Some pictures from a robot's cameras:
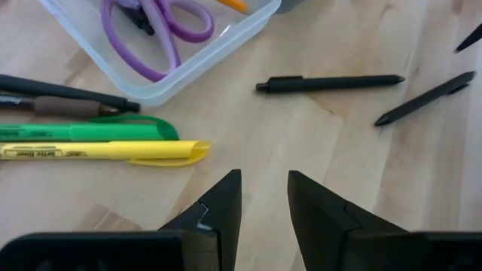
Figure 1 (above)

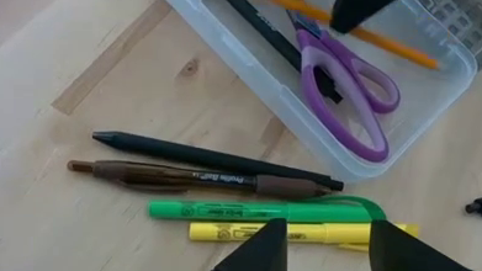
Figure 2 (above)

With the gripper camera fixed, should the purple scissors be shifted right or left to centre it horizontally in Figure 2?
left

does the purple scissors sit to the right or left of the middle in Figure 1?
left

